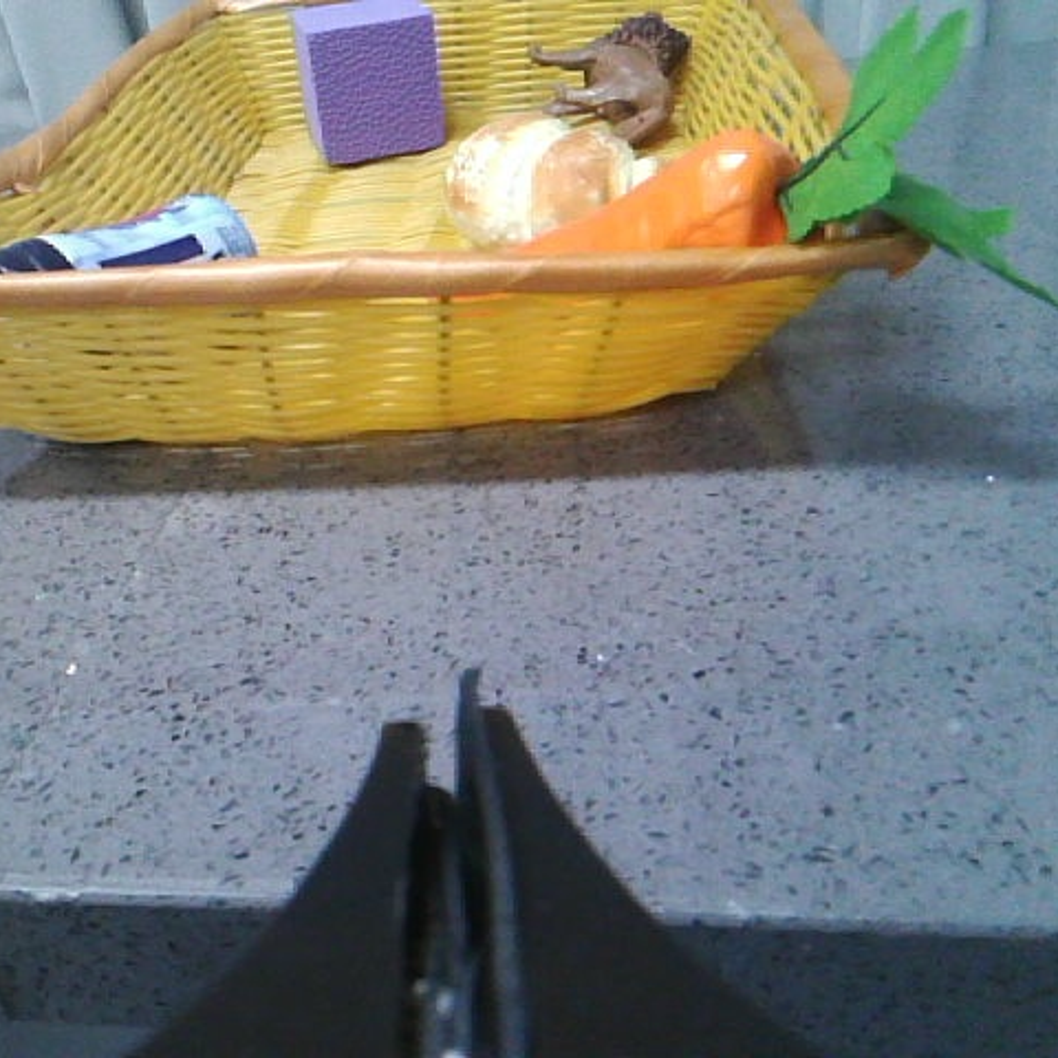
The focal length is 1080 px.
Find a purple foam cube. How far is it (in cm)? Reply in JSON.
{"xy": [371, 76], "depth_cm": 50.7}
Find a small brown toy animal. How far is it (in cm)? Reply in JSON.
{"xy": [629, 65], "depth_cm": 50.4}
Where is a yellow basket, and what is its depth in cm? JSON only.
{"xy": [355, 329], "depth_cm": 26.7}
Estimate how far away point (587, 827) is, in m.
0.190
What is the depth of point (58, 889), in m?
0.191
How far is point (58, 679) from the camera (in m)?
0.241
